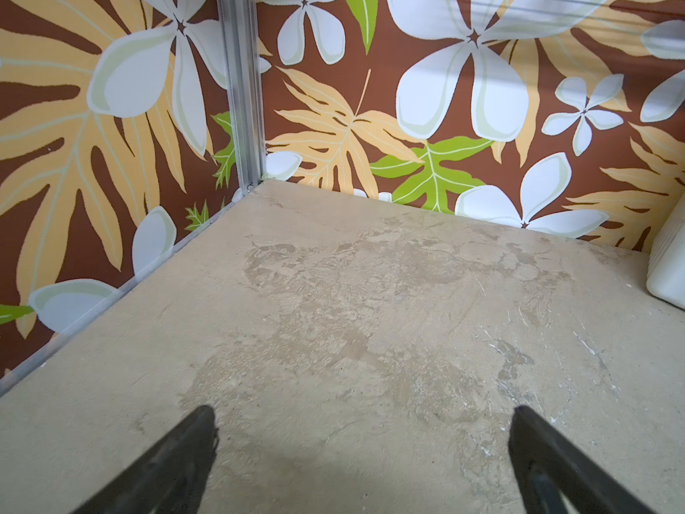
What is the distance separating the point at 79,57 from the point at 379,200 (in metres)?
0.362

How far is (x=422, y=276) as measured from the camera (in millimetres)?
338

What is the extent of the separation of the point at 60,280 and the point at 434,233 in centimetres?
40.9

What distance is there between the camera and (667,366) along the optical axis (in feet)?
0.841

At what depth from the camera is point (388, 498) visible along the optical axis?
0.174 m

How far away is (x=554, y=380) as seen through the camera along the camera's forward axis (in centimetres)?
24.0

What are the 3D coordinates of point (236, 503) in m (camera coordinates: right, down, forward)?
(-0.058, 0.128, 0.171)

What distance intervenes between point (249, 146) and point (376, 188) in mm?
222

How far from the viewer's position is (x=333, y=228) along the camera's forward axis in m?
0.405

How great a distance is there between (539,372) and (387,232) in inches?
9.04

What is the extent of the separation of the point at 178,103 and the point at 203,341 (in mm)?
286

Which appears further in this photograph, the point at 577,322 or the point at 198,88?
the point at 198,88

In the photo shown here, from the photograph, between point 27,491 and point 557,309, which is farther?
point 557,309

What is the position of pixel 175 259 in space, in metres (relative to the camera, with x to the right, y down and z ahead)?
(-0.177, 0.002, 0.333)

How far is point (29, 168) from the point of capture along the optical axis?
0.253 metres

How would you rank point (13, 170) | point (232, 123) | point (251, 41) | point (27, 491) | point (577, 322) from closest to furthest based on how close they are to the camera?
point (27, 491) < point (13, 170) < point (577, 322) < point (251, 41) < point (232, 123)

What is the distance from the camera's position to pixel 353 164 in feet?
1.671

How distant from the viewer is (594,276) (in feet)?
1.169

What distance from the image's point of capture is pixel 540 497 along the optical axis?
7.8cm

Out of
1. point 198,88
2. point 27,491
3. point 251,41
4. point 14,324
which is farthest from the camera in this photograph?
point 251,41

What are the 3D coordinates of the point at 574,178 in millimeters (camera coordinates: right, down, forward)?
(350, -111, 424)

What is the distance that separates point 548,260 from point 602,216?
0.518ft
